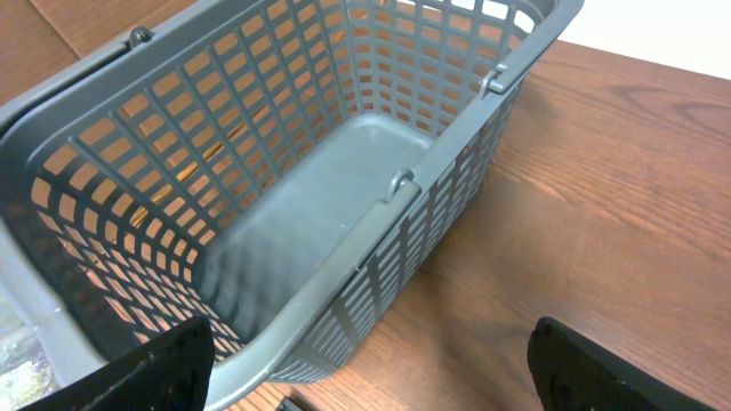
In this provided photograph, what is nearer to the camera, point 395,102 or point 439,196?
point 439,196

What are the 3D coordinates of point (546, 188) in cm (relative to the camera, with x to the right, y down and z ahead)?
(24.4, -2.3, 50.5)

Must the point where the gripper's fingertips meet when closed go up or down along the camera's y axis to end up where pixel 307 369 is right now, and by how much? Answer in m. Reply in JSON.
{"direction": "down", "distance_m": 0.091}

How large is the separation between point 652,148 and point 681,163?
0.039m

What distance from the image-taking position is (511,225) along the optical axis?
48.1cm

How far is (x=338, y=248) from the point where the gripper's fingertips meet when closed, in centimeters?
9.2

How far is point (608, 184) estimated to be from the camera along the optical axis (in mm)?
499

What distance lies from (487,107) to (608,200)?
0.354m

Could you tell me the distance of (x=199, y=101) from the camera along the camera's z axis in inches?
14.82

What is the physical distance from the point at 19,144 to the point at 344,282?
28.4 centimetres

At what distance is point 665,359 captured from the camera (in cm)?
37.8

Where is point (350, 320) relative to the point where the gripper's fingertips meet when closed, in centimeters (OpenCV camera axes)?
(-1.3, 5.6, 19.5)

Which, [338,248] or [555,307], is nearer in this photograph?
[338,248]

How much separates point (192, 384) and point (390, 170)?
0.452 m

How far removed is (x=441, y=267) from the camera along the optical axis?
0.459 m

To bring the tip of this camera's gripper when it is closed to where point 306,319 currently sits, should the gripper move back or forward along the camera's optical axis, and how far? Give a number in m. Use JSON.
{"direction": "forward", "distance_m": 0.075}

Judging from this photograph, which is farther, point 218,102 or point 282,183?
point 282,183

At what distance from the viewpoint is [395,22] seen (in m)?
0.438

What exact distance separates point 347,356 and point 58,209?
0.954 feet

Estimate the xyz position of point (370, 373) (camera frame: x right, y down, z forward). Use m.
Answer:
(0.003, 0.183, 0.402)

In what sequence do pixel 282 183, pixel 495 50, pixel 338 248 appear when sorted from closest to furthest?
pixel 338 248
pixel 495 50
pixel 282 183

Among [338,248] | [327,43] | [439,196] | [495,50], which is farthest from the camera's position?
[327,43]

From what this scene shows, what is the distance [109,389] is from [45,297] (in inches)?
6.96

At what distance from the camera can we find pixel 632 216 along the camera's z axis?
0.469 meters

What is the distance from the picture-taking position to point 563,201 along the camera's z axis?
49.2 cm

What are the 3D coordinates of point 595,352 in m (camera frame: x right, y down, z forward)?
(0.045, 0.029, 0.073)

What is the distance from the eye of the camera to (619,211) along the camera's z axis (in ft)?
1.557
